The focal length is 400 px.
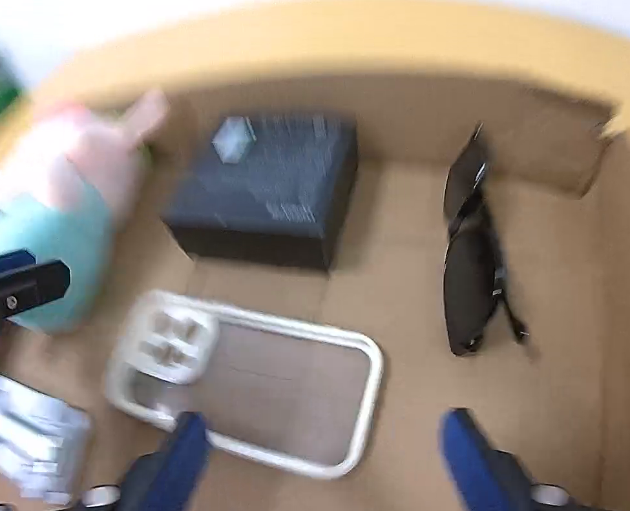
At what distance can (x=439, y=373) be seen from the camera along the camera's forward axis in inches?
7.19

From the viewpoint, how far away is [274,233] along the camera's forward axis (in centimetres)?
20.8

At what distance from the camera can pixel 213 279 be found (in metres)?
0.239

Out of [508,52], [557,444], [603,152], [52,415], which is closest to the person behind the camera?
[557,444]

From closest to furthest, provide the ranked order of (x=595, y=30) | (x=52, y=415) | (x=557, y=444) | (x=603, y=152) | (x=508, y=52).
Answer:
(x=557, y=444), (x=52, y=415), (x=603, y=152), (x=508, y=52), (x=595, y=30)

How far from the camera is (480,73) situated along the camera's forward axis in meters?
0.209

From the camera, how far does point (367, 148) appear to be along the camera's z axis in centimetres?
27.2

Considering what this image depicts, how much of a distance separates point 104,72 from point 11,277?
1.868ft

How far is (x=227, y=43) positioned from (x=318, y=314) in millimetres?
448

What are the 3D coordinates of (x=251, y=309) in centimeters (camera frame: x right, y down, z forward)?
(-3.6, 3.0, 22.1)

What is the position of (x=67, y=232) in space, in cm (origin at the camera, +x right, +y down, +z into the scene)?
(-14.9, -1.8, 20.7)

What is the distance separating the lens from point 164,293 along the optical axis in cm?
23.6

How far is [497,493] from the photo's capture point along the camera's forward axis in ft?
0.224

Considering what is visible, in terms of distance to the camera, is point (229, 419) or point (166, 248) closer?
point (229, 419)

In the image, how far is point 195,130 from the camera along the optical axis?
29.5 cm

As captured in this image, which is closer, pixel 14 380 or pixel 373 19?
pixel 14 380

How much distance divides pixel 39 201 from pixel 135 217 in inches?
3.89

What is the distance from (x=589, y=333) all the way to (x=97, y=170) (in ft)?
1.039

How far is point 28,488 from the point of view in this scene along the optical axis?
0.154m

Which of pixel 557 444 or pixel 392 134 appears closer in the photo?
pixel 557 444

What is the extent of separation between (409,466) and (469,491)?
8.6 cm

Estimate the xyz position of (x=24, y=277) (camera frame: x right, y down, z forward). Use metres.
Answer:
(-0.122, 0.005, 0.135)

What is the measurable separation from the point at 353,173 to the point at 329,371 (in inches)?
4.84
